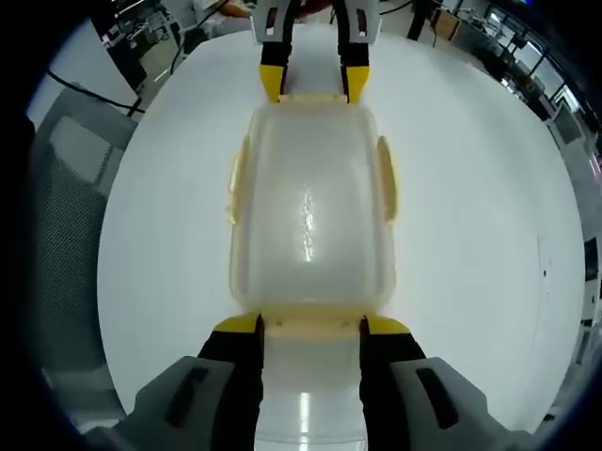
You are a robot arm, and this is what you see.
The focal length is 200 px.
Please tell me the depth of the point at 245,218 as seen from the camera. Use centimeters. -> Roughly 13.5 cm from the viewpoint.
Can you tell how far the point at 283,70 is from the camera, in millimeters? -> I'd estimate 126 mm.
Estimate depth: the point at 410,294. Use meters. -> It's about 0.125 m away.
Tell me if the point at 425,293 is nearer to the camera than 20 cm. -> Yes.
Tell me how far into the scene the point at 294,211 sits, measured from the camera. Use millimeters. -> 135 mm.
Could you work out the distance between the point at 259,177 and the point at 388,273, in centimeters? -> Looks like 11.5 cm.
